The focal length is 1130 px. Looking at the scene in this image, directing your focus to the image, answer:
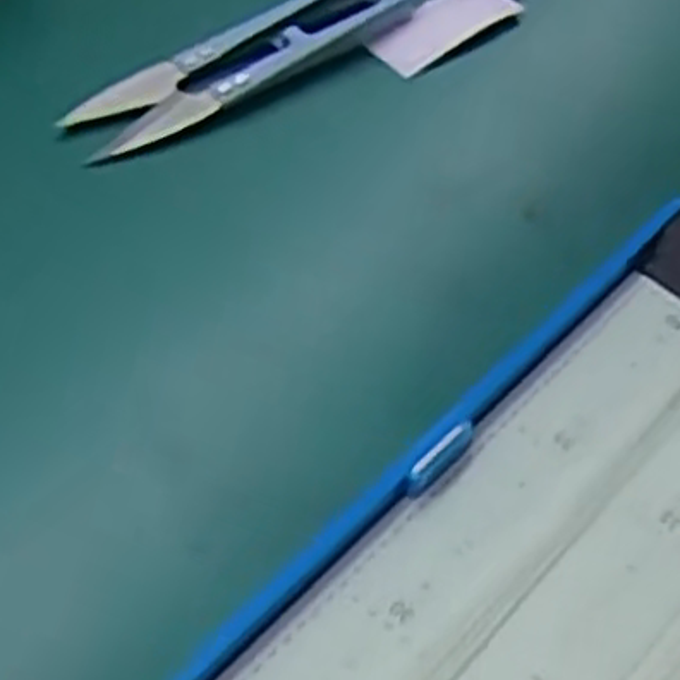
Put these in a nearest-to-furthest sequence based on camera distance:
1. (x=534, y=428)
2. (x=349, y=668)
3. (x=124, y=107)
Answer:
(x=349, y=668)
(x=534, y=428)
(x=124, y=107)

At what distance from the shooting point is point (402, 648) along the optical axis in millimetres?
199

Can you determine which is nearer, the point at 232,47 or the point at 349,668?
the point at 349,668

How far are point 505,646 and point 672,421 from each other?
64 millimetres

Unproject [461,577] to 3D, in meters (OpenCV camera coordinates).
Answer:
(0.023, 0.044, 0.209)

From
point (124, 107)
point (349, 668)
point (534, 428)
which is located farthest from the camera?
point (124, 107)

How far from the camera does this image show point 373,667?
19.6cm

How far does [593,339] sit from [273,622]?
96mm

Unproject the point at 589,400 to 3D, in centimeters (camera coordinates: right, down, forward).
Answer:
(5.2, 1.3, 23.5)

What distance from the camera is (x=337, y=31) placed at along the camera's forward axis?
0.975 ft

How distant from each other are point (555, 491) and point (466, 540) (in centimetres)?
2.2

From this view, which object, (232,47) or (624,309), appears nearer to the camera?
(624,309)

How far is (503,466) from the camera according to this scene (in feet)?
0.738

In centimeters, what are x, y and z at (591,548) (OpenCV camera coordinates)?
(4.8, 4.0, 21.6)

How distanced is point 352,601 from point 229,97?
13.7cm

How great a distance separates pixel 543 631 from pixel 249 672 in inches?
2.13

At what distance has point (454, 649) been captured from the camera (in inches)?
7.86

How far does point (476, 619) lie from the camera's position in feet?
0.670

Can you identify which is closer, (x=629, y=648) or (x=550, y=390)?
(x=629, y=648)

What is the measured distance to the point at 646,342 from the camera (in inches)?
9.73

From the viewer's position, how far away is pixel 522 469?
0.736 feet

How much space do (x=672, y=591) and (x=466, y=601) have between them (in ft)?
0.132

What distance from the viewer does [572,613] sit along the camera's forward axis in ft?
0.679
